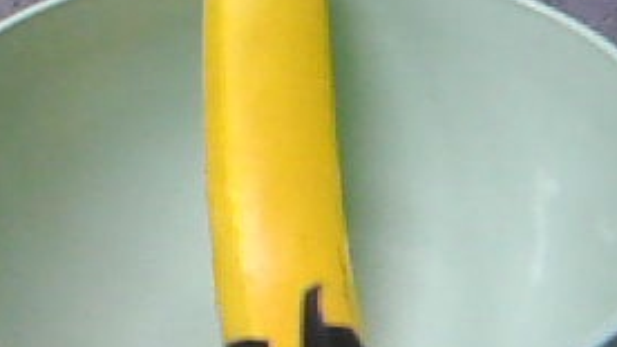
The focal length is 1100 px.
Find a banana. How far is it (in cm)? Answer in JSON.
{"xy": [269, 86], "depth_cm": 31.9}
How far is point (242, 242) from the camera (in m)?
0.302
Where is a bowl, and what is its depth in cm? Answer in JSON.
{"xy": [521, 177], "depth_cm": 33.8}
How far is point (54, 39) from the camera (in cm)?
34.0
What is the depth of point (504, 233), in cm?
33.9
